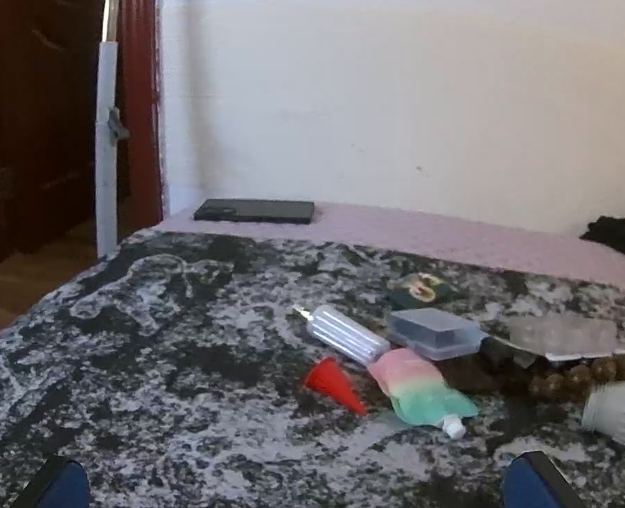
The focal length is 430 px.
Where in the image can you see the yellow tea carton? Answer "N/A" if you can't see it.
N/A
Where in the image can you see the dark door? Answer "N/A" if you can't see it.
23,46
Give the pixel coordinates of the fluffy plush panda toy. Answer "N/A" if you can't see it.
N/A
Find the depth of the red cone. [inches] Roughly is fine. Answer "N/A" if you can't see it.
It's roughly 13 inches from the lens.
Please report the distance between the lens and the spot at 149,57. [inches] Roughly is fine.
Maybe 34 inches.
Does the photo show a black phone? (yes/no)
Yes.
